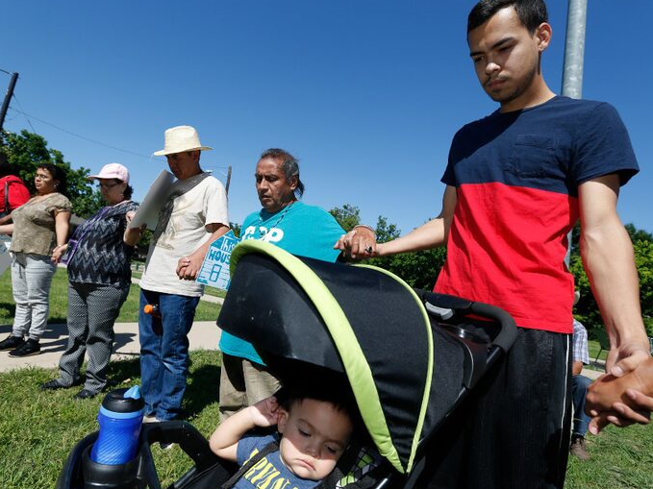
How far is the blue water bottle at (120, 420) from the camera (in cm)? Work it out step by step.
Endpoints: (125, 388), (111, 465)
Physical span ≈ 23.1 cm
Span in the image = √((125 - 111)² + (465 - 388)²) = 78 px
Focal length ≈ 410 px
Distance = focal length × physical span / span in the image = 410 × 23.1 / 78 = 121.4 cm
